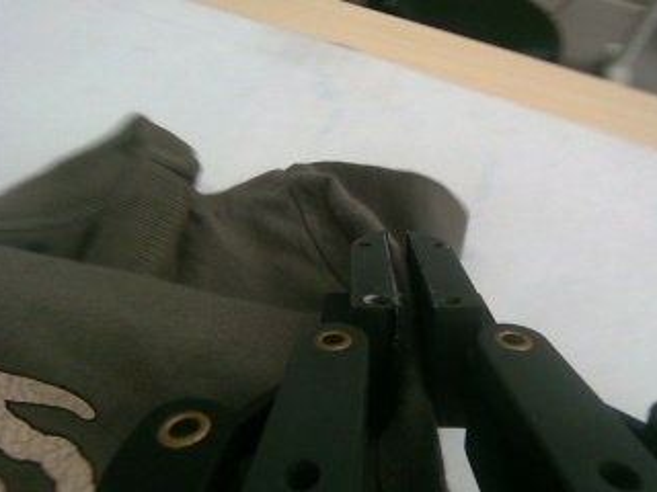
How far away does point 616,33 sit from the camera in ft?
4.850

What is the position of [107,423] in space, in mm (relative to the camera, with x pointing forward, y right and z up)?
(99, -47, -38)

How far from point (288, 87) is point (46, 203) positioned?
0.114 metres

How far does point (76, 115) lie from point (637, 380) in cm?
23.1

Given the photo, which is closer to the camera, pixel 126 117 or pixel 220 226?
pixel 220 226

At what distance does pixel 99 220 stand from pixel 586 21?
6.146ft

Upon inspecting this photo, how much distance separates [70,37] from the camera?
223mm

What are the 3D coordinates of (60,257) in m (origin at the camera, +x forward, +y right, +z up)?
(0.132, -0.076, -0.003)

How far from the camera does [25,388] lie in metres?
0.103

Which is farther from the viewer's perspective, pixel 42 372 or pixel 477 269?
pixel 477 269

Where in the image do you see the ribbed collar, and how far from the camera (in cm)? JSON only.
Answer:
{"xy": [142, 216], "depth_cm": 13.9}

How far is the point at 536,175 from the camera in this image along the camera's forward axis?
188 millimetres

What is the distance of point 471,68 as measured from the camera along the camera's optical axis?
236mm

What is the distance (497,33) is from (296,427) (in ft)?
2.657

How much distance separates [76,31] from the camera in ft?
0.745

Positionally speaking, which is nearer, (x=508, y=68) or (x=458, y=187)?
(x=458, y=187)

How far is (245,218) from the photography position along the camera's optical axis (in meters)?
0.147

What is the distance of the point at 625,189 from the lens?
186 millimetres
